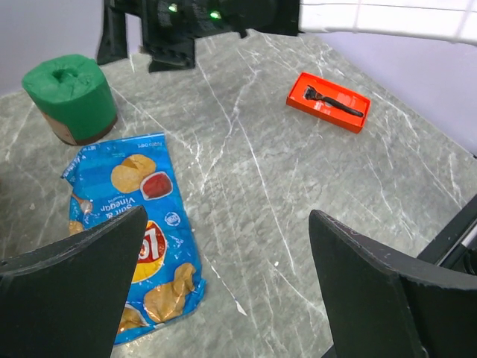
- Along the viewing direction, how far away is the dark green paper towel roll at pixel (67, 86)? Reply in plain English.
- The distance between the lens and the dark green paper towel roll at pixel (67, 86) is 44.9 cm.
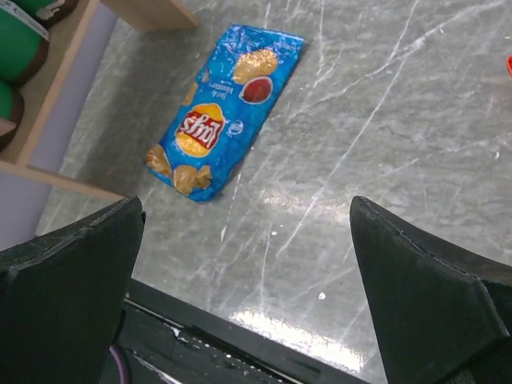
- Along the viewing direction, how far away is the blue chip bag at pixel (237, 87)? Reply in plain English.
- The distance between the lens and the blue chip bag at pixel (237, 87) is 60.9 cm.
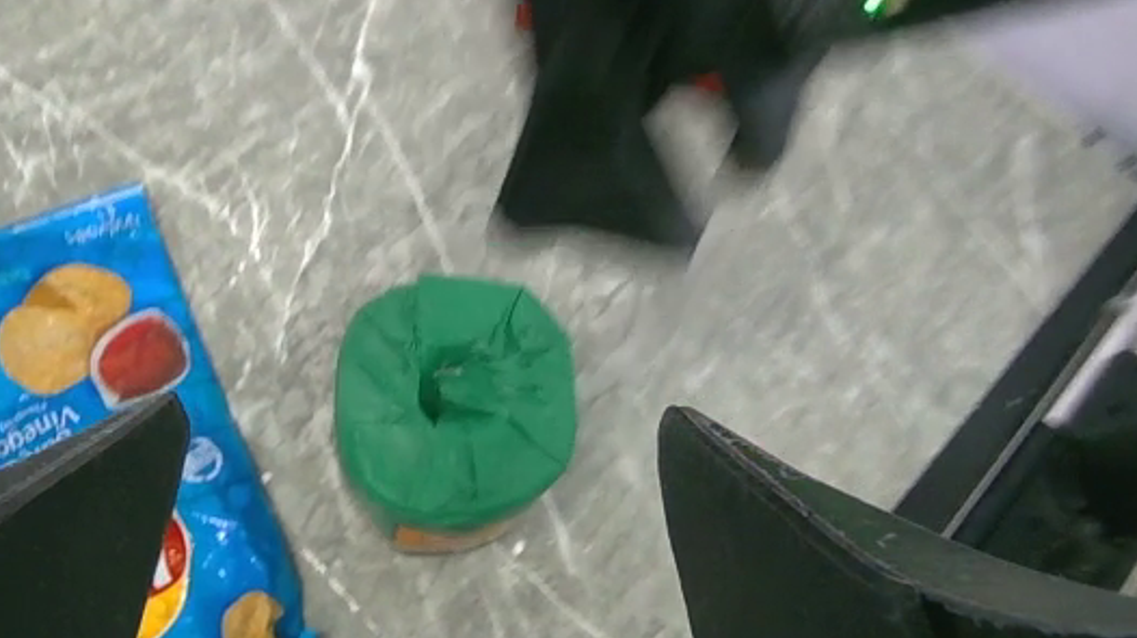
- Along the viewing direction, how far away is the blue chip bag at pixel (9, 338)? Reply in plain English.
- The distance between the lens and the blue chip bag at pixel (9, 338) is 45.7 cm.
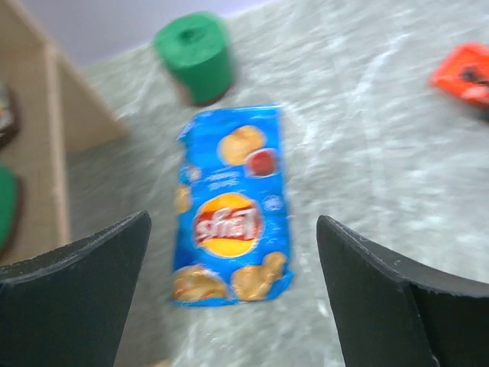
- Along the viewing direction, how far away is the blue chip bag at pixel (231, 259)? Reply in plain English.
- The distance between the lens and the blue chip bag at pixel (231, 259) is 42.1 cm.
